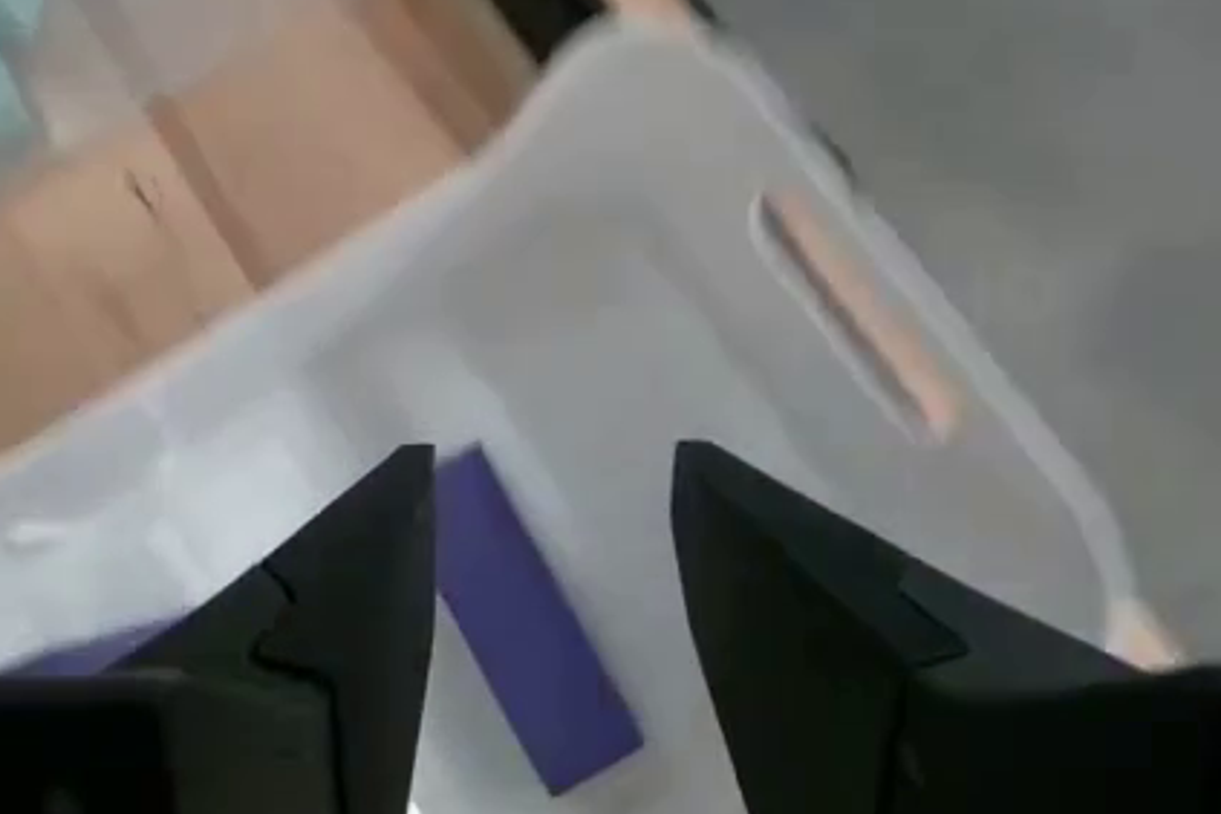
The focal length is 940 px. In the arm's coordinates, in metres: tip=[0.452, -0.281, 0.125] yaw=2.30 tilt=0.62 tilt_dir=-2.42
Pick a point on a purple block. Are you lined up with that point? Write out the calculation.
Purple block: at (529, 624)
Where the gripper would land if lowered vertically: (523, 525)
Error right in the picture ≈ 0.001 m
Error up in the picture ≈ -0.021 m
Picture right, in the arm's axes = (cos(yaw), sin(yaw)) = (cos(2.30), sin(2.30)) = (-0.666, 0.746)
Picture up, in the arm's axes = (-sin(yaw), cos(yaw)) = (-0.746, -0.666)
Move = error right * picture right + error up * picture up = 0.001 * (-0.666, 0.746) + (-0.021) * (-0.746, -0.666) = (0.015, 0.015) m
Target = tip + move = (0.452, -0.281) + (0.015, 0.015) = (0.467, -0.266) m
Length of the move = sqrt(0.015^2 + 0.015^2) = 0.021 m
Lined up (within 0.02 m)? 0.021 >= 0.02, so no
